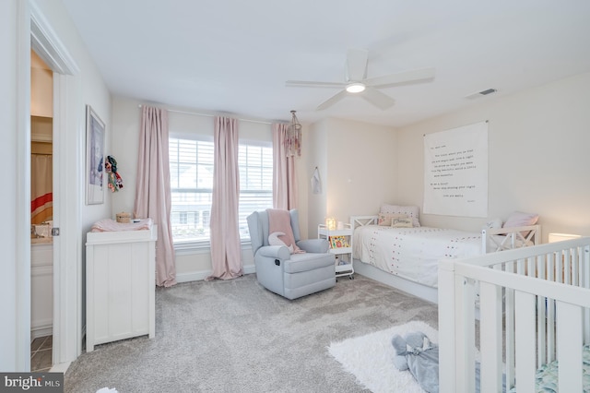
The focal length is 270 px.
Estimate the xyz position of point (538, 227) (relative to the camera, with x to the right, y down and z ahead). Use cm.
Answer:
(255, 32, 283)

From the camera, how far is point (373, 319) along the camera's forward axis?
2529mm

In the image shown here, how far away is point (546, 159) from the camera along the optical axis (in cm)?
293

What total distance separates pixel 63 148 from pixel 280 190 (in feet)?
8.99

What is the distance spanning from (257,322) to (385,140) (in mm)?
3585

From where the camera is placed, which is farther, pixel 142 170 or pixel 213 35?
pixel 142 170

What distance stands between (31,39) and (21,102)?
25.4 inches

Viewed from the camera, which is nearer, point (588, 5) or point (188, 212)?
point (588, 5)

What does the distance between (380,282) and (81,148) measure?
3500 millimetres

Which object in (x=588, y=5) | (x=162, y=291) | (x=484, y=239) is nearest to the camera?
(x=588, y=5)

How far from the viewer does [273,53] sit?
7.58ft

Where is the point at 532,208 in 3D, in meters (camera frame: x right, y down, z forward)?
(2.65, 0.14, 3.02)

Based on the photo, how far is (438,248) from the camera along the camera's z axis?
9.52 ft

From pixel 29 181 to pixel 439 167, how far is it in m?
4.38

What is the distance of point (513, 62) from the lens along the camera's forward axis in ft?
7.94

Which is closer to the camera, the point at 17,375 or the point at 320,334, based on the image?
the point at 17,375

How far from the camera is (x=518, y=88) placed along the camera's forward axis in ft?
9.85

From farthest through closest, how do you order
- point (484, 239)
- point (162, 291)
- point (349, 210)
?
point (349, 210), point (162, 291), point (484, 239)

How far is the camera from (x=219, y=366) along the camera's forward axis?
1852 millimetres

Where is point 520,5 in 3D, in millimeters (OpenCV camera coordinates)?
(1418, -1204, 1703)

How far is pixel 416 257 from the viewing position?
3088mm

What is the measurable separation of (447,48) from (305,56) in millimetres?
1157

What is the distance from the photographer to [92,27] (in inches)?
77.4
